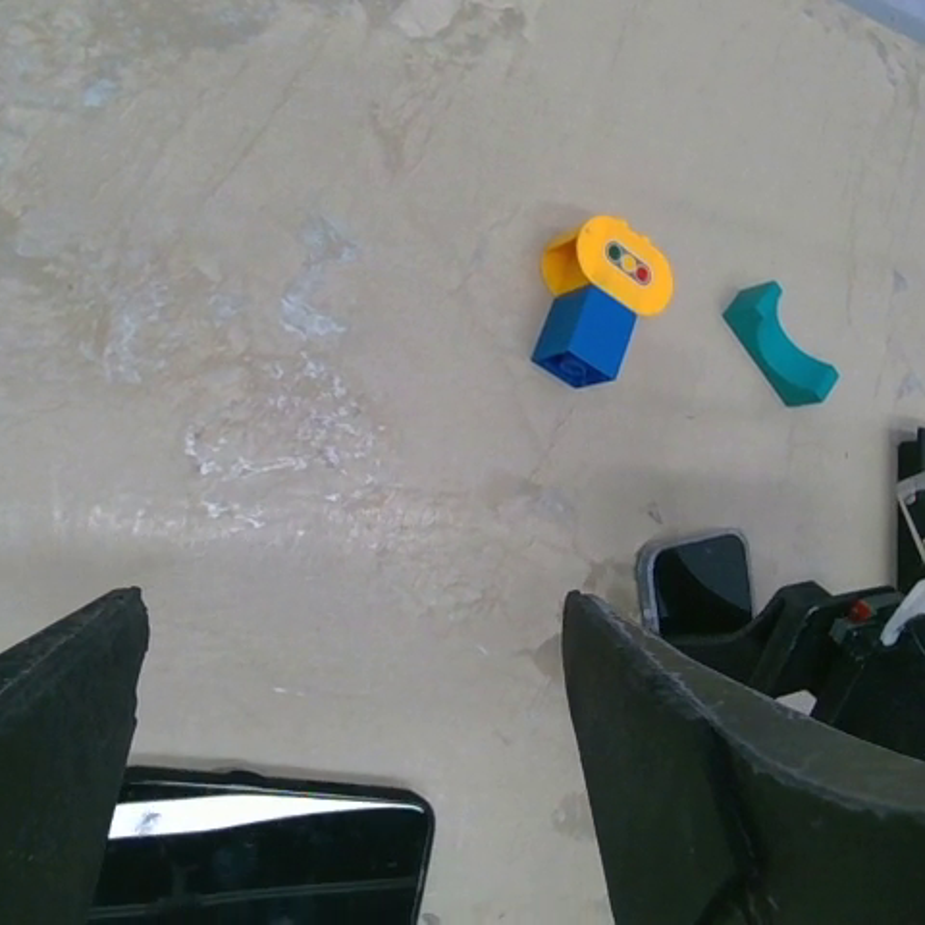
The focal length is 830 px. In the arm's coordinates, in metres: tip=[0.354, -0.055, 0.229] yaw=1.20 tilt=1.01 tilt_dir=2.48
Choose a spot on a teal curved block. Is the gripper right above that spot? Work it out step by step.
Teal curved block: at (802, 376)
Where the gripper would land: (157, 574)
Offset right in the image ~ 0.365 m
Offset up in the image ~ 0.114 m
Image right, in the arm's axes = (cos(yaw), sin(yaw)) = (cos(1.20), sin(1.20)) = (0.362, 0.932)
Image up, in the arm's axes = (-sin(yaw), cos(yaw)) = (-0.932, 0.362)
Move = offset right * image right + offset up * image up = 0.365 * (0.362, 0.932) + 0.114 * (-0.932, 0.362) = (0.026, 0.381) m
New position = tip + move = (0.354, -0.055) + (0.026, 0.381) = (0.380, 0.326) m
Distance to move = sqrt(0.026**2 + 0.381**2) = 0.382 m
Lined up (within 0.02 m)? 0.382 >= 0.02, so no
